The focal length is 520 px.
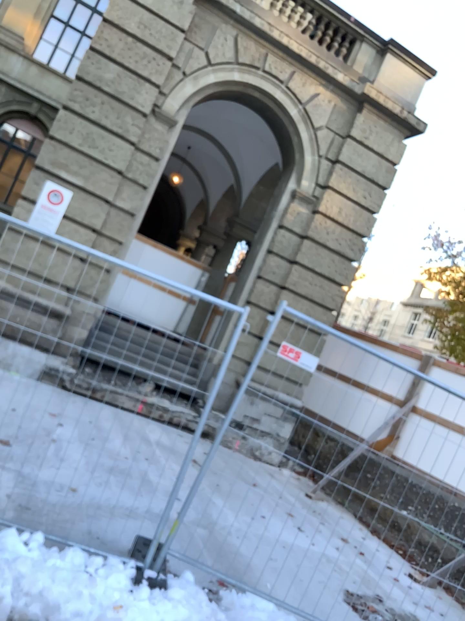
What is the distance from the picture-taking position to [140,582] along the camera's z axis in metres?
3.28

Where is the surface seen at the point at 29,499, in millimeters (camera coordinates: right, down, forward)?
(-1557, 1501, 4008)

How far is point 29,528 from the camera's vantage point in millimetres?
3789

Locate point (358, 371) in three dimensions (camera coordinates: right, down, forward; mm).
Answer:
(862, 457, 3555)

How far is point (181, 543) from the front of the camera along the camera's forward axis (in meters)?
4.20

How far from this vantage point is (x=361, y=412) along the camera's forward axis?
3551 millimetres

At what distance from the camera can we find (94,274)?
3344 millimetres

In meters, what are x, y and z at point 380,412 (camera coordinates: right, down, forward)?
(1.00, 0.73, 3.53)

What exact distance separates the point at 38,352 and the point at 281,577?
2.61m

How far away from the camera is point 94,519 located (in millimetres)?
4137

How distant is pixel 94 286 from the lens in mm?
3352

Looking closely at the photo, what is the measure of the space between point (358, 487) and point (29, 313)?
96.6 inches

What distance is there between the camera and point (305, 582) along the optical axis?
3.99 m

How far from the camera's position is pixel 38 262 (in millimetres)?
3303
